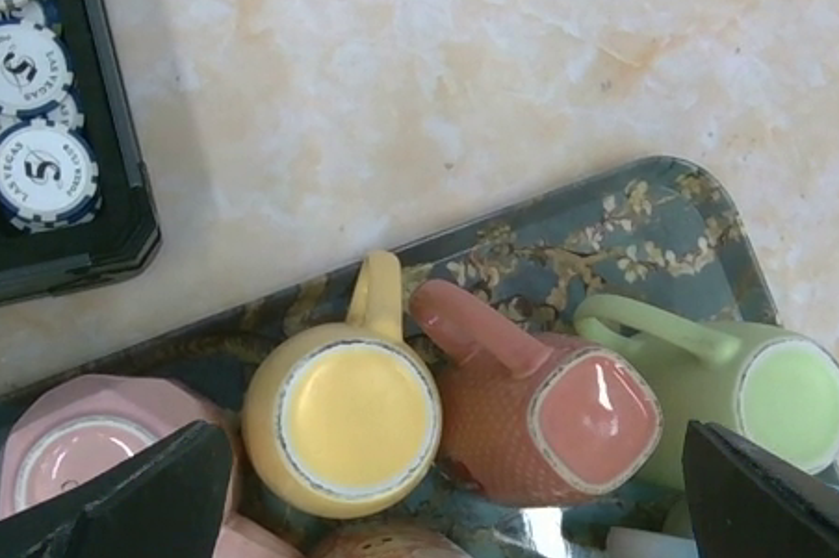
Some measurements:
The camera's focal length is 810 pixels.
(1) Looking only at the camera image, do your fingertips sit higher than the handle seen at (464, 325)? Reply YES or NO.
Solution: NO.
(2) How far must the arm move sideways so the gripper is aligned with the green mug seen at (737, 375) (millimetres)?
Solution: About 112mm right, I think.
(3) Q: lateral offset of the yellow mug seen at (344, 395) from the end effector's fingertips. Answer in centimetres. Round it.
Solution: Close to 4cm left.
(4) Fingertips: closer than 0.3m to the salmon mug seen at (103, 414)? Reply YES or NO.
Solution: YES.
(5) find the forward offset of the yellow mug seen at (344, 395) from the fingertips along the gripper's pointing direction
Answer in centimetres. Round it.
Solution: 8cm along the approach axis.
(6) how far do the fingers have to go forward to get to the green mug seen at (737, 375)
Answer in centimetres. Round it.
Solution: 11cm.
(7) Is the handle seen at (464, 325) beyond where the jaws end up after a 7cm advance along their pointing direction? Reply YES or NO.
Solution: YES.
